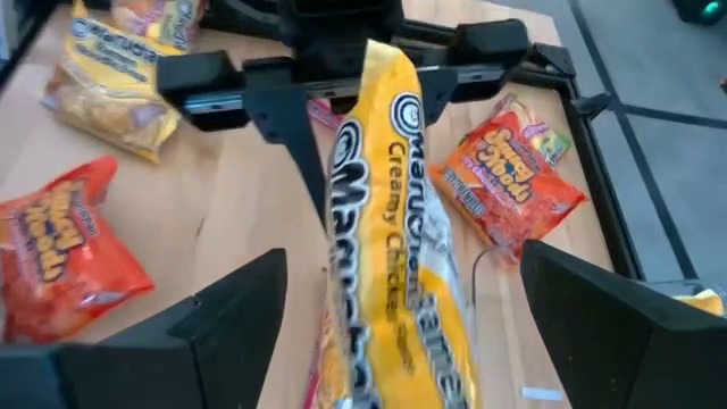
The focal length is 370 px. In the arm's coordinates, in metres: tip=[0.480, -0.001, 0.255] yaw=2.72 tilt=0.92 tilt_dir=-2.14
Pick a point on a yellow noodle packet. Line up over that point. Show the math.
Yellow noodle packet: pixel (392, 216)
Spot straight below the gripper: (397, 266)
Gap right in the picture ≈ -0.005 m
Gap up in the picture ≈ 0.009 m
Picture right, in the arm's axes = (cos(yaw), sin(yaw)) = (cos(2.72), sin(2.72)) = (-0.912, 0.409)
Picture up, in the arm's axes = (-sin(yaw), cos(yaw)) = (-0.409, -0.912)
Move = gap right * picture right + gap up * picture up = -0.005 * (-0.912, 0.409) + 0.009 * (-0.409, -0.912) = (0.001, -0.010) m
Target = tip + move = (0.480, -0.001) + (0.001, -0.010) = (0.481, -0.011) m
Distance to move = sqrt(0.001^2 + (-0.010)^2) = 0.010 m
Lined up already (within 0.02 m)? 0.010 < 0.02, so yes
